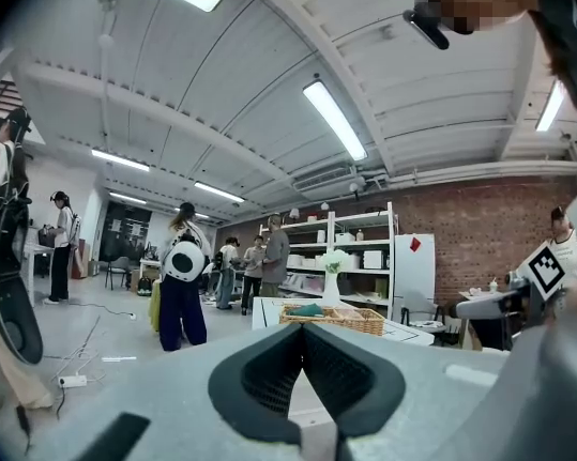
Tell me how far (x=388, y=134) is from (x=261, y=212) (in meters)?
4.36

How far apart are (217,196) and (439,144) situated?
18.274 ft

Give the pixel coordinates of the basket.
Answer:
(333, 318)

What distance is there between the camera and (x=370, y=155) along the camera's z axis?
2513 mm

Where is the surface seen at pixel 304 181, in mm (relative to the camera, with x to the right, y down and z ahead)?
(321, -1019, 3260)

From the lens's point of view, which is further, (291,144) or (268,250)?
(291,144)

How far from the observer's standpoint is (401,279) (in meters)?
1.84

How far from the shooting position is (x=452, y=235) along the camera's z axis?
1900 mm

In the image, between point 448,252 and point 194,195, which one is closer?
point 448,252

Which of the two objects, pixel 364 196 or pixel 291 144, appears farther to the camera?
pixel 364 196

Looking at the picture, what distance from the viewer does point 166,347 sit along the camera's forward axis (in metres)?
1.19

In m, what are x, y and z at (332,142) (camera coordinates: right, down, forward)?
(0.688, -1.439, 2.412)

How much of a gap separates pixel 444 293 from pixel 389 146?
8.464ft

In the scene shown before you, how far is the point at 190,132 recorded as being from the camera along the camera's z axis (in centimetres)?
209.1

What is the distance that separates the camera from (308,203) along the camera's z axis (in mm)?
4171

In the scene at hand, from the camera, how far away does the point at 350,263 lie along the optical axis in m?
2.44

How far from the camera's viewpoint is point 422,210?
2.34 metres

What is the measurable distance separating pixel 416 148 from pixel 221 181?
4.27m
